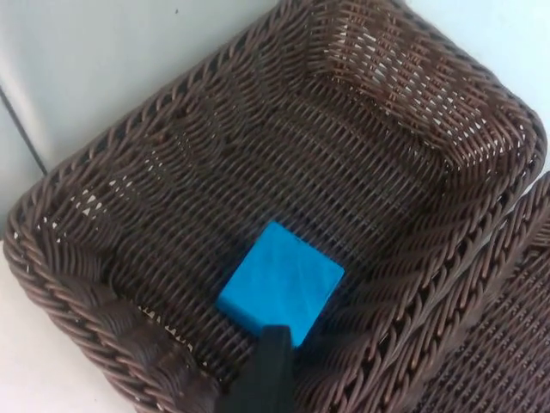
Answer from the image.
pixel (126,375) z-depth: 25 cm.
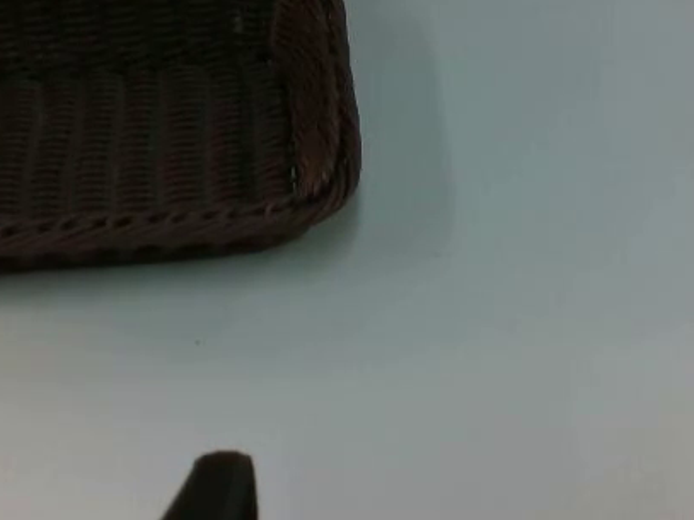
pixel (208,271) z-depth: 50 cm.
